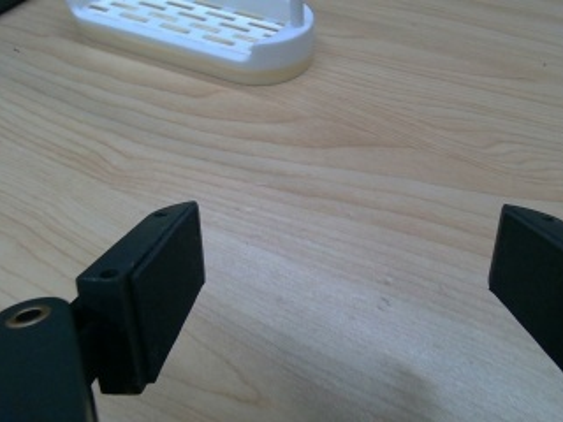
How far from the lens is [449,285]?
141mm

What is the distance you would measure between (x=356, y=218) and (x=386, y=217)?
1.3 centimetres

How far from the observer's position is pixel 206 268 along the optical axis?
15.0cm

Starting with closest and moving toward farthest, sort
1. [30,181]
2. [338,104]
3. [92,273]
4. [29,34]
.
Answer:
1. [92,273]
2. [30,181]
3. [338,104]
4. [29,34]

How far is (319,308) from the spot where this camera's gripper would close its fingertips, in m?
0.04

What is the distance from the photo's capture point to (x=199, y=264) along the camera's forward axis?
0.323 feet

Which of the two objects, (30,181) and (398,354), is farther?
(30,181)

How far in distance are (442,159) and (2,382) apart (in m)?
0.18

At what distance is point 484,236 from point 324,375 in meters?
0.09

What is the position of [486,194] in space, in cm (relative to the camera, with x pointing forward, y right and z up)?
(16.8, 9.4, 0.8)

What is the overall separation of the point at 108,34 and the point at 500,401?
279mm

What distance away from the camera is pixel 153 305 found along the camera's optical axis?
7.4cm

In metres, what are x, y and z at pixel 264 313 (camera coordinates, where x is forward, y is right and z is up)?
(0.137, -0.006, -0.037)

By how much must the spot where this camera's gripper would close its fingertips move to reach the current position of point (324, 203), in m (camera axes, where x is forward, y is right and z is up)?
(0.056, 0.001, 0.010)

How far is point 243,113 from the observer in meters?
0.21

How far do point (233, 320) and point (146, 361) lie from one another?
66mm

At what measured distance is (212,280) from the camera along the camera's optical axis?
147 mm

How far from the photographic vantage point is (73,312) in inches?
2.65

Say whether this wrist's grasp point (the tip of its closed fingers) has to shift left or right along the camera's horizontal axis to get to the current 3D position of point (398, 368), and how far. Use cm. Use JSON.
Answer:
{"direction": "right", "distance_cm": 2.0}

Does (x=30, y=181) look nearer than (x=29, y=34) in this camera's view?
Yes

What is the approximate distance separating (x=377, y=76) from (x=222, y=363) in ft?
0.60

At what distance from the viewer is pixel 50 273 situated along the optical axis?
15.2cm

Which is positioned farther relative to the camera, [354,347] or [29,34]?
[29,34]

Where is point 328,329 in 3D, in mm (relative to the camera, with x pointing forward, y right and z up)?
(132, 16, -41)

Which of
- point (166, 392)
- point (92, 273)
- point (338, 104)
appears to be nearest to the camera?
point (92, 273)

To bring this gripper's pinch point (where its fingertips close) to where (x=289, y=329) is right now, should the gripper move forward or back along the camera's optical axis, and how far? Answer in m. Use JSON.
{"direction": "forward", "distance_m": 0.022}

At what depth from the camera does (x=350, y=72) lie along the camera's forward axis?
231 millimetres
